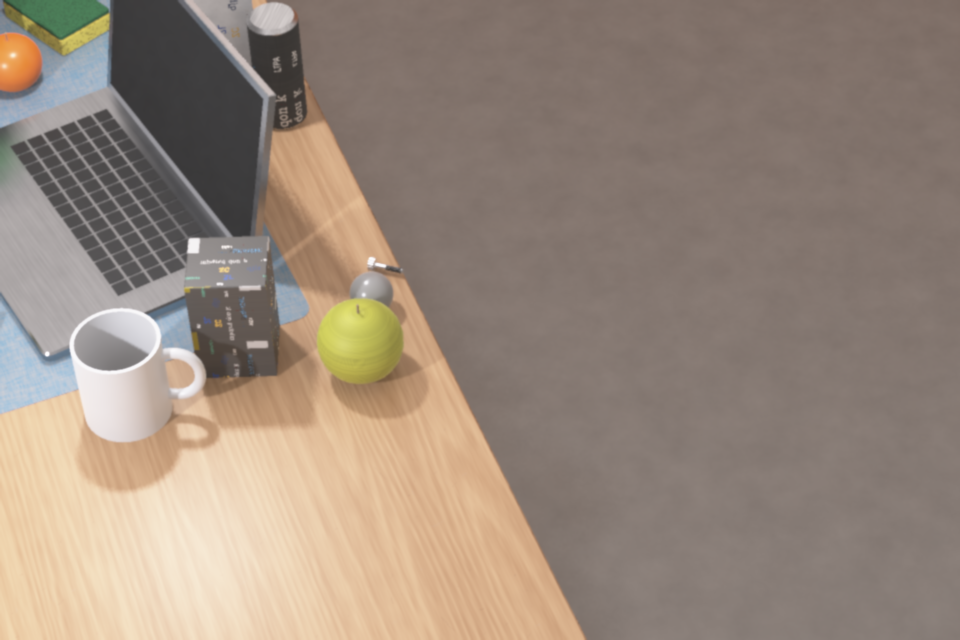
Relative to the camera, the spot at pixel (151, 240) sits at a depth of 2.16 m.
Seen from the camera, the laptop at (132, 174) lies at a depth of 2.23 m.
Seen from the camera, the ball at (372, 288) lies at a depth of 2.07 m.
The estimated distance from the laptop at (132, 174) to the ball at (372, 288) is 0.32 m.
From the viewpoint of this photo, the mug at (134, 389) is 1.94 m away.
